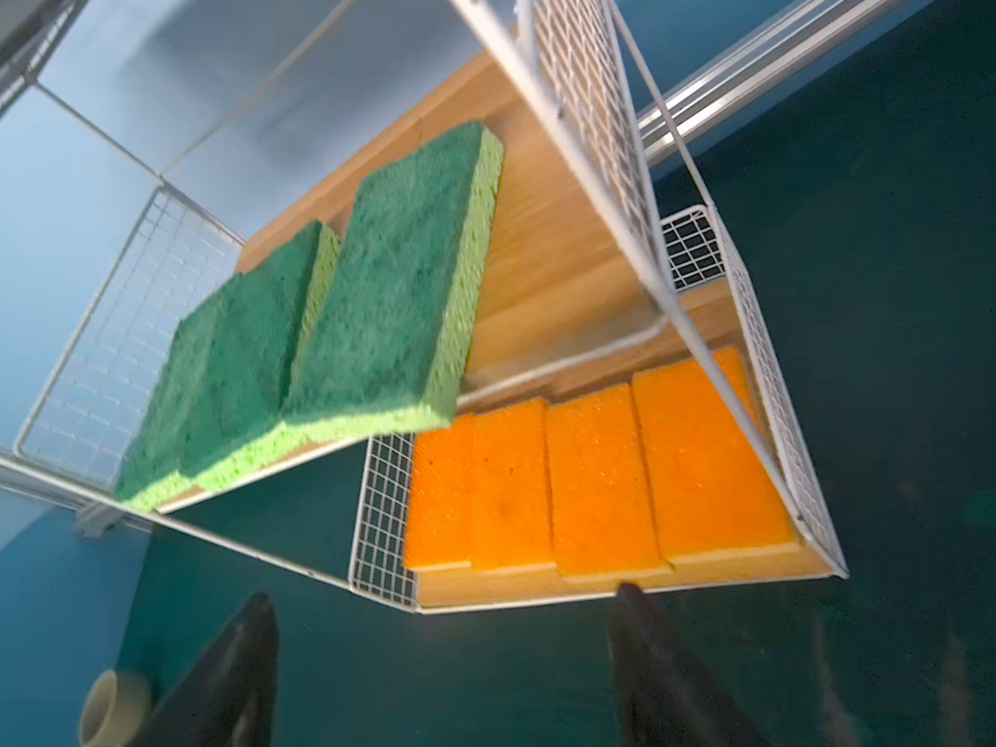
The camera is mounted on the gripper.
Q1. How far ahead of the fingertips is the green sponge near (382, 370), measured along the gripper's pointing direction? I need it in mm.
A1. 95 mm

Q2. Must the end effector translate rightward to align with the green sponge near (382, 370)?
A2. no

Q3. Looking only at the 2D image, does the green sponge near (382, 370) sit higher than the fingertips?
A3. yes

